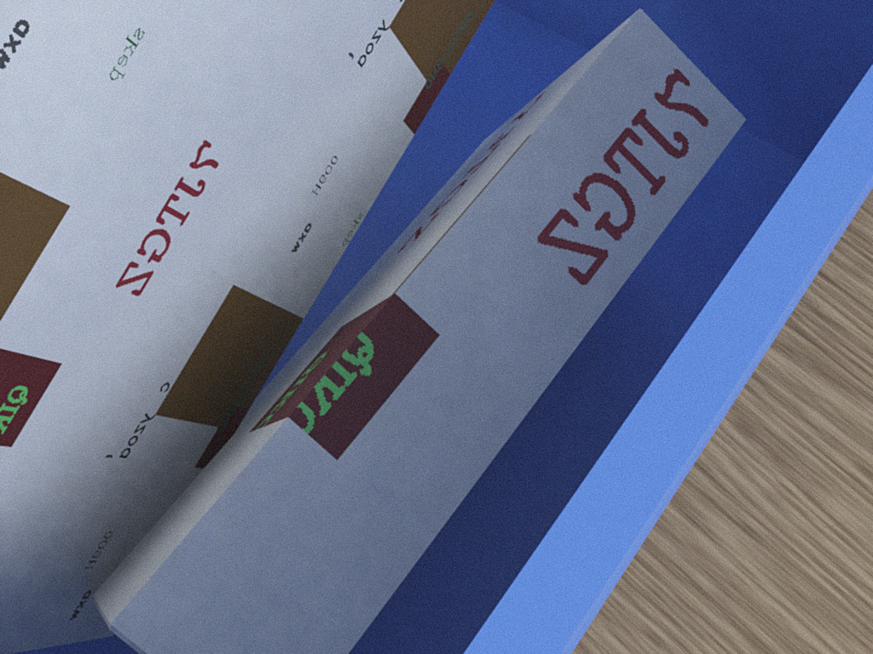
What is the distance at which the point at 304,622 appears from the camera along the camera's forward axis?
0.584 feet

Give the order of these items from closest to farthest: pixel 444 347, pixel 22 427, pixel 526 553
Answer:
pixel 22 427
pixel 444 347
pixel 526 553

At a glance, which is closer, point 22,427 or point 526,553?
point 22,427

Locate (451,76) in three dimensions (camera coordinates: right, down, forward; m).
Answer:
(0.005, -0.086, 0.344)

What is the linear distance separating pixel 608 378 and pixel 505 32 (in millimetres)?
137

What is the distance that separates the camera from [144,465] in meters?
0.22

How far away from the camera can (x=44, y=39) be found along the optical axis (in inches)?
5.46

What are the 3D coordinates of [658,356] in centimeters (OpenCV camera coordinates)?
(6.5, 0.9, 29.3)

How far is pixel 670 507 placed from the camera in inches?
10.84

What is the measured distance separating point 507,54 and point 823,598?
0.663 ft

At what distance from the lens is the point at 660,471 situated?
10.2cm

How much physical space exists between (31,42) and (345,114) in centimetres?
8.5

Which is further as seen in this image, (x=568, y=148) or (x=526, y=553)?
(x=526, y=553)

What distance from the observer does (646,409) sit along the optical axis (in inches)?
4.15

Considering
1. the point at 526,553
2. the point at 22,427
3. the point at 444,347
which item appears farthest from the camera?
the point at 526,553

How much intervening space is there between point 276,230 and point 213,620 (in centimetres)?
8.2

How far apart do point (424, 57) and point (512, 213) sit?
48mm

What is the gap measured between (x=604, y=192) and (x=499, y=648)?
0.459ft

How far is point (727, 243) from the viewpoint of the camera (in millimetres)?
311

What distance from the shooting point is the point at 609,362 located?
0.29 meters

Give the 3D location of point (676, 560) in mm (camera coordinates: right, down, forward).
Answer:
(64, 63, 268)

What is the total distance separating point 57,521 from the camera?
199mm
